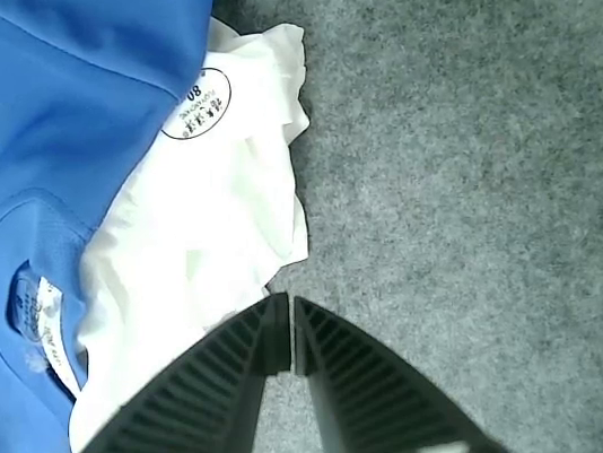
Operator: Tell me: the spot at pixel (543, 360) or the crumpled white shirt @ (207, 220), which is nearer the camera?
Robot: crumpled white shirt @ (207, 220)
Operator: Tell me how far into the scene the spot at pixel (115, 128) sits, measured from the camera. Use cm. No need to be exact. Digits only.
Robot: 19
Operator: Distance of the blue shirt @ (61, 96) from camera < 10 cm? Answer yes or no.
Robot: No.
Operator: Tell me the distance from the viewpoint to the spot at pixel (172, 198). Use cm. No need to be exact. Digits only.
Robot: 20
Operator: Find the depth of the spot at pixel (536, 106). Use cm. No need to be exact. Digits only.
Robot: 20
